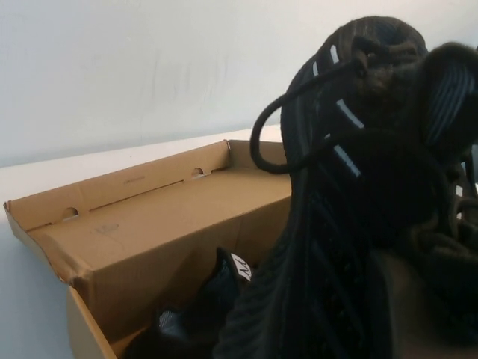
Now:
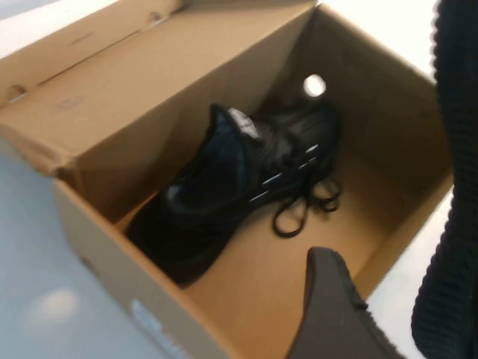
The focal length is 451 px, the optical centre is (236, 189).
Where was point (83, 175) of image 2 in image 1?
[95, 288]
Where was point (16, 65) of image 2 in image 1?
[75, 192]
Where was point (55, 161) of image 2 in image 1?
[75, 271]
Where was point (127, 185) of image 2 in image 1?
[132, 305]
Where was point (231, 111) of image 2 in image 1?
[232, 256]
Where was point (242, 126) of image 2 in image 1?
[238, 270]
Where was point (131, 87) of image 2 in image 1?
[158, 223]
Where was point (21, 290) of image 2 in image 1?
out of view
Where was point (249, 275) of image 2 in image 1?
out of view
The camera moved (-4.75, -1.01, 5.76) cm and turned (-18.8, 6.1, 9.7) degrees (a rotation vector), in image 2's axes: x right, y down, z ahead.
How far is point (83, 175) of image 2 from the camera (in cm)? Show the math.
Same point in image 1: (95, 288)
Lens distortion: small
With the camera's turn undone = (95, 288) rotated by (18.8, -6.1, -9.7) degrees = (51, 166)
Disparity in x = 51 − 83 = -32 px
Pixels from centre = 51 − 236 = -185 px
Depth = (focal length × move right − pixels from centre × move ahead) / disparity = (451 × (-4.75) − (-185) × 5.76) / (-32) = (-2142.25 − (-1065.6)) / (-32) = -1076.65 / (-32) = 33.6 cm
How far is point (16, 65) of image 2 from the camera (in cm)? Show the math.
Same point in image 1: (75, 192)
Lens distortion: small
With the camera's turn undone = (75, 192) rotated by (18.8, -6.1, -9.7) degrees = (0, 71)
Disparity in x = 0 − 16 = -16 px
Pixels from centre = 0 − 236 = -236 px
Depth = (focal length × move right − pixels from centre × move ahead) / disparity = (451 × (-4.75) − (-236) × 5.76) / (-16) = (-2142.25 − (-1359.36)) / (-16) = -782.89 / (-16) = 48.9 cm
